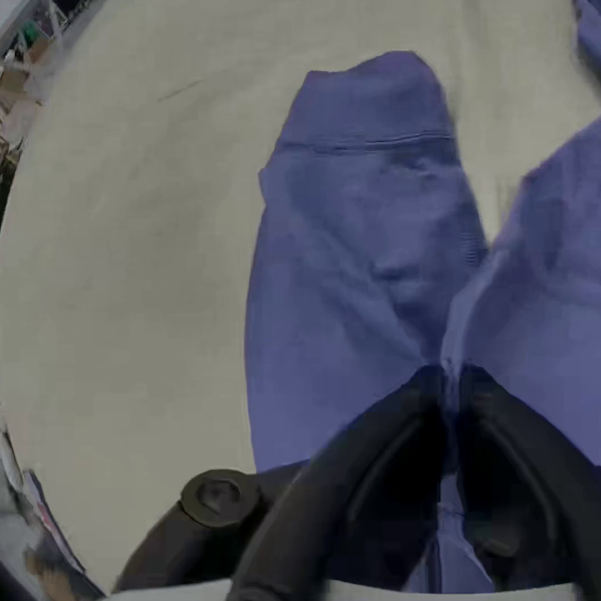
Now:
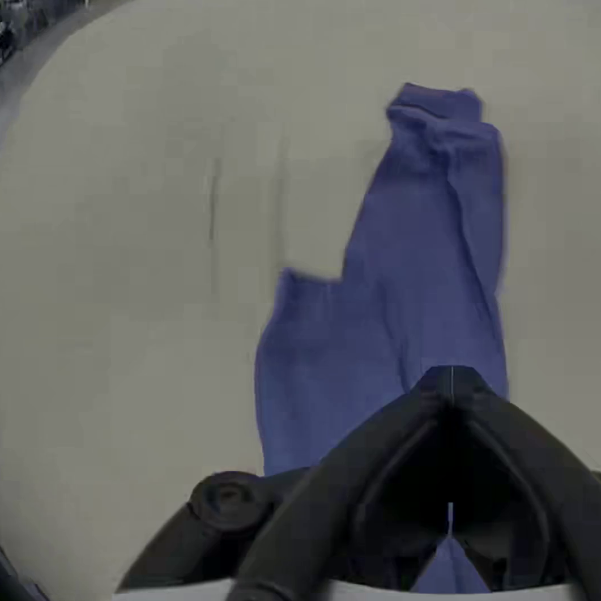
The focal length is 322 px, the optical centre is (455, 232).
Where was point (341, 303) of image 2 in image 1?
moved
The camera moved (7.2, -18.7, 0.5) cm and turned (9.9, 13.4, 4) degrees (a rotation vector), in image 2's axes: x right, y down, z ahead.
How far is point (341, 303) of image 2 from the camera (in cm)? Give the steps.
Match in image 1: it moved, so can't triangulate
Estimated depth ≈ 21.7 cm
